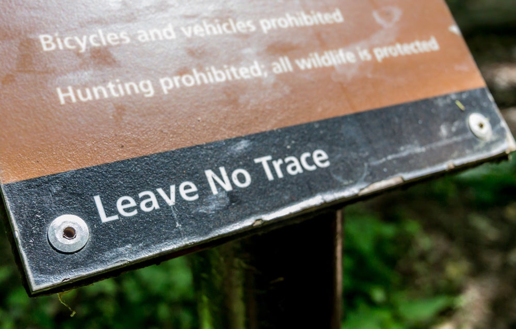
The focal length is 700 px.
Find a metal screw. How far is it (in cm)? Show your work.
Position in the image: (68, 233)
Opposite edges: (47, 235), (89, 232)
Apparent size = sqrt((89 - 47)^2 + (235 - 232)^2) = 42 px
Physical size ≈ 1.5 cm
Distance = focal length * physical size / apparent size = 700 * 1.5 / 42 = 25.0 cm
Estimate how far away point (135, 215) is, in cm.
26.0
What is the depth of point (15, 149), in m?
0.25
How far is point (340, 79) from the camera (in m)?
0.32
